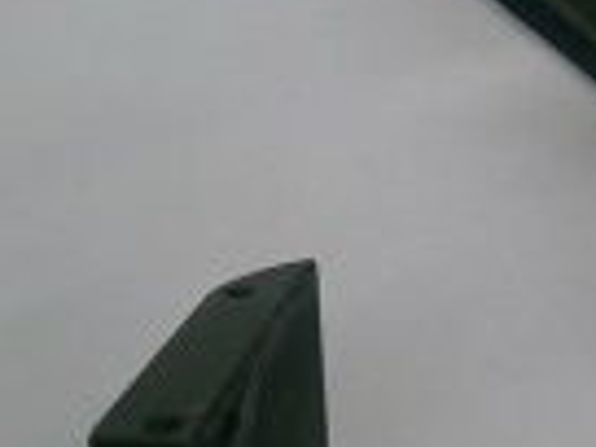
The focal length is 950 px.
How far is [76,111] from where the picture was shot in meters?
0.216

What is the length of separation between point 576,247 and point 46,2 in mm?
132

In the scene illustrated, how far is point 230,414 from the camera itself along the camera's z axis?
0.258 feet

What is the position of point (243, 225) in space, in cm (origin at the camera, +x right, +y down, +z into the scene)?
(-1.0, 0.1, 20.6)

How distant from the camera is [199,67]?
9.06 inches

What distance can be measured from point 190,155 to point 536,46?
105 millimetres

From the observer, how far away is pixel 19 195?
0.201 metres

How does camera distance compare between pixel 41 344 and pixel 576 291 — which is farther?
pixel 576 291

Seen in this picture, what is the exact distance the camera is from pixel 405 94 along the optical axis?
0.238 metres

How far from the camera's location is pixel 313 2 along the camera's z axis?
0.251 metres

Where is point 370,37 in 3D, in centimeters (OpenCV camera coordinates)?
(1.9, -4.7, 24.8)

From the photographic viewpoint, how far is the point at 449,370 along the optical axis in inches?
7.62

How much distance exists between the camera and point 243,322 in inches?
3.63

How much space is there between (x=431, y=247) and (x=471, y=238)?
1.1 cm

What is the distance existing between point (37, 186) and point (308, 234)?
0.176 ft

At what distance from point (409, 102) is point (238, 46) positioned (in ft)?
0.139

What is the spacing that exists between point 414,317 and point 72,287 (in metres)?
0.067

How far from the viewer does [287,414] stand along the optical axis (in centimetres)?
9.4

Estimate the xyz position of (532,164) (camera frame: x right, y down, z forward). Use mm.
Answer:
(58, -15, 233)
